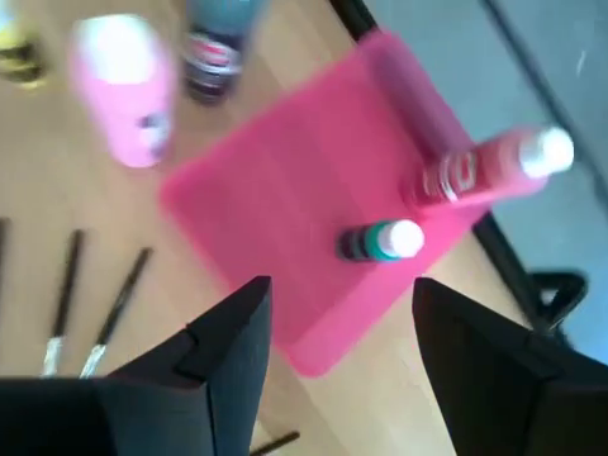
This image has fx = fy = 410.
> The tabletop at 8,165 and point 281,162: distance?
Roughly 8.7 inches.
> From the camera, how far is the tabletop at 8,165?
Roughly 12.5 inches.
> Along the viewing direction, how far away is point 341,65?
Roughly 14.0 inches.
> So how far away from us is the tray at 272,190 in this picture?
Roughly 15.0 inches.
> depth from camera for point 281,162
Roughly 15.2 inches.
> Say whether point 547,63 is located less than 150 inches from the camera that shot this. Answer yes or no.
Yes.
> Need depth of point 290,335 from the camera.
Roughly 14.7 inches.
